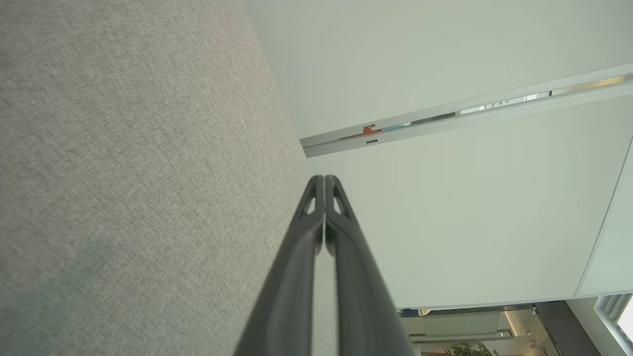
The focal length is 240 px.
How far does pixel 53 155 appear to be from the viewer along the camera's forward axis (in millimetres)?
113

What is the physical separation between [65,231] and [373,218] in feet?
2.979

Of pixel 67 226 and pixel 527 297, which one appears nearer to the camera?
pixel 67 226

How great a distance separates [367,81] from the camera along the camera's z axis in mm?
676

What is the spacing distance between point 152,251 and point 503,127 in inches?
35.02

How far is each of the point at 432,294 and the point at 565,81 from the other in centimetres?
101.2

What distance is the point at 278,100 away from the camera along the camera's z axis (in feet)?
1.275

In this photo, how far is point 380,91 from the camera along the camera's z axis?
68.7 cm

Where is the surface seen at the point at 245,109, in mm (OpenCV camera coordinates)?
(-84, -71, 283)

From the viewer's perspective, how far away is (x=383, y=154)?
2.602 ft

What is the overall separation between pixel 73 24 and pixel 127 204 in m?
0.108

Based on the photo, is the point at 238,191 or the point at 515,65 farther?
the point at 515,65

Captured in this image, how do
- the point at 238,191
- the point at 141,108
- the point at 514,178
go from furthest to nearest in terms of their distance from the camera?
the point at 514,178 → the point at 238,191 → the point at 141,108

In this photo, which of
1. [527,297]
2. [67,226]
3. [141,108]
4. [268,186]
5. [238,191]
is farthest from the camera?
[527,297]

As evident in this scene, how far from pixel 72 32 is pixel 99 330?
166 mm

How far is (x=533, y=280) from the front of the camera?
1.049m

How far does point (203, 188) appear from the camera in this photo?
20.1 cm

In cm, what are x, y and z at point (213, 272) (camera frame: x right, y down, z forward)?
(-8.5, 8.5, 19.6)

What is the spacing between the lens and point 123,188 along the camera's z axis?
14.2 cm

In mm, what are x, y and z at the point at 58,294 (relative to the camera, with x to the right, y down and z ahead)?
(-125, 61, 107)

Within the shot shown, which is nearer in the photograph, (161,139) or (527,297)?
(161,139)

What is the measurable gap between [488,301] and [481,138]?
0.905m

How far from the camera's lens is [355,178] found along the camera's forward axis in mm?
852
